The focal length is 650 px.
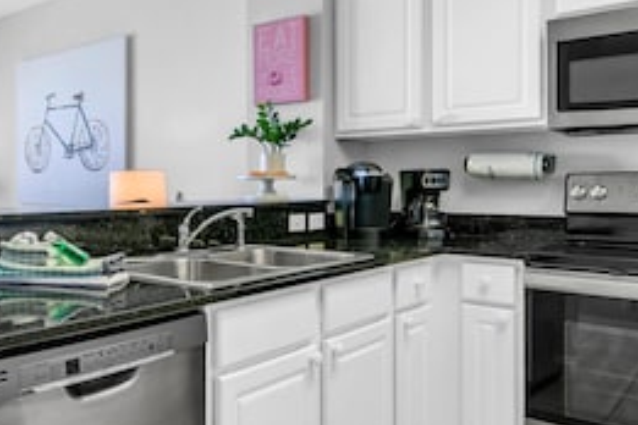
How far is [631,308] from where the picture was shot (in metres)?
2.22

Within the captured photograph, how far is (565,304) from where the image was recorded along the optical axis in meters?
2.32

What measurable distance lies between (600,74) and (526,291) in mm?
815

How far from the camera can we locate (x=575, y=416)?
92.1 inches

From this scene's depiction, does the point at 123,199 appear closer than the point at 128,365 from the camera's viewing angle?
No

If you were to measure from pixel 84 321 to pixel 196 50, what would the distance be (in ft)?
10.5

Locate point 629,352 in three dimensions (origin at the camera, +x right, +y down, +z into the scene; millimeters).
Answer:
(889, 409, 2254)

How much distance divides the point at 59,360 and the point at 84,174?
3890 millimetres

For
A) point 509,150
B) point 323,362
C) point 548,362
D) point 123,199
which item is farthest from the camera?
point 123,199

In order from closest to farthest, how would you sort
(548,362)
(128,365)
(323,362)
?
(128,365) → (323,362) → (548,362)

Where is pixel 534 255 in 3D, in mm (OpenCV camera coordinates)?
(675, 129, 2395)

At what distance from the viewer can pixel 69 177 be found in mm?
4829

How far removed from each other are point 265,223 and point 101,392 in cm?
146

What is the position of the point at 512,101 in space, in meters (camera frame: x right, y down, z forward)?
(0.70, -0.44, 2.67)

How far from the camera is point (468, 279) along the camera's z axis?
8.25 feet

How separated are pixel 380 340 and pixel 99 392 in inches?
45.4

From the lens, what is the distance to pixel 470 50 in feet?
8.92

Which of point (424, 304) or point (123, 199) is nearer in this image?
point (424, 304)

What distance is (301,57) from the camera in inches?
118

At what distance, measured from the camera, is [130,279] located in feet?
5.40

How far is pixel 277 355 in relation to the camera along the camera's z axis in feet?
5.62

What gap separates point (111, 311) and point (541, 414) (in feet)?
5.37
